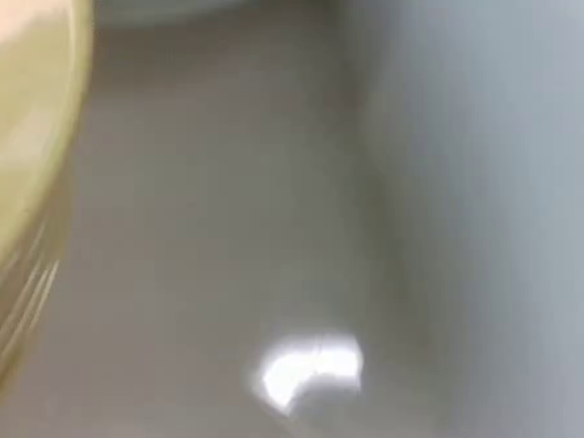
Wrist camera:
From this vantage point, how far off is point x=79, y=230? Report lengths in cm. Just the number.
37.0

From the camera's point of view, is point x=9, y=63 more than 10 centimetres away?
yes

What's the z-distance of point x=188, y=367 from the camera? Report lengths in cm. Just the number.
35.7

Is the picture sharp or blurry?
Blurry

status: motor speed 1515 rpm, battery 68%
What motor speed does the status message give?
1515 rpm

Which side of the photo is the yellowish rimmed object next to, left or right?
Left

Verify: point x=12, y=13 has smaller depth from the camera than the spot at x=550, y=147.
yes

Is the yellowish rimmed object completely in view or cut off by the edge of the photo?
It is cut off by the edge of the photo.

